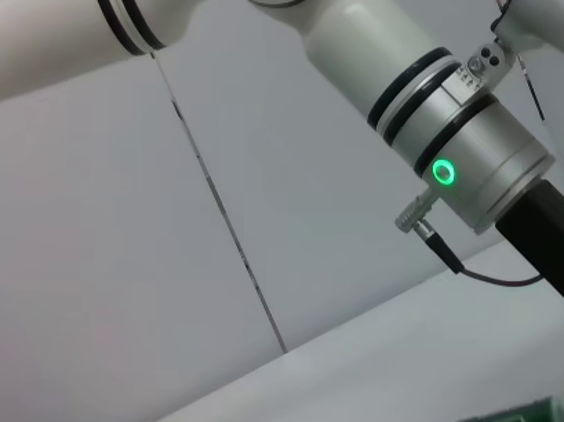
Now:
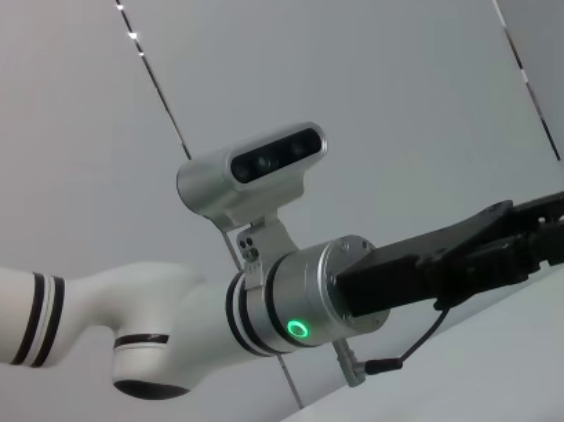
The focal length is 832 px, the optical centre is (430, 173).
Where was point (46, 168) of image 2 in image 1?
[31, 112]
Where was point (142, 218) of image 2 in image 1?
[128, 164]
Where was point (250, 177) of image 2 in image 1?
moved
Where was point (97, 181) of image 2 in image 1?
[82, 126]
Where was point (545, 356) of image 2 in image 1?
[526, 301]
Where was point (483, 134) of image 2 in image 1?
hidden
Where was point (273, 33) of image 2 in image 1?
out of view
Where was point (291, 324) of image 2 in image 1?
moved
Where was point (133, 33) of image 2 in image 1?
out of view
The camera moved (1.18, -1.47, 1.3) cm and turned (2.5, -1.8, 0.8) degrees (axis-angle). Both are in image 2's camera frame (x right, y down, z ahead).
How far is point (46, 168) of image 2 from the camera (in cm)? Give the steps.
Same point in image 1: (31, 112)
Lens distortion: small
Corrected for the turn = (31, 112) rotated by (-2.5, 1.8, -0.8) degrees = (63, 154)
Shift in x = 63 - 46 = 17 px
Pixels from centre = 63 - 430 = -367 px
Depth = (focal length · move right - pixels from centre · move ahead) / shift = (832 · 1.18 - (-367) · 1.3) / 17 = (981.76 - (-477.1)) / 17 = 1458.86 / 17 = 85.8 cm
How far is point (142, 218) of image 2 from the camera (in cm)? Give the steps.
Same point in image 1: (128, 164)
Lens distortion: small
Corrected for the turn = (128, 164) rotated by (-2.5, 1.8, -0.8) degrees = (157, 204)
Shift in x = 157 - 142 = 15 px
Pixels from centre = 157 - 430 = -273 px
Depth = (focal length · move right - pixels from centre · move ahead) / shift = (832 · 1.18 - (-273) · 1.3) / 15 = (981.76 - (-354.9)) / 15 = 1336.66 / 15 = 89.1 cm
